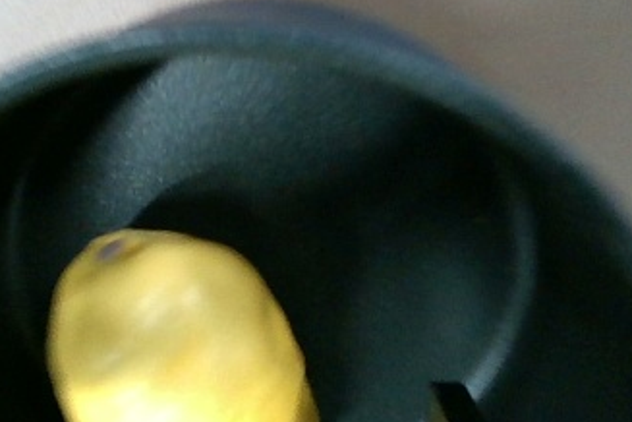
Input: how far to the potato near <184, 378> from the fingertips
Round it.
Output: 0.01 m from the fingertips.
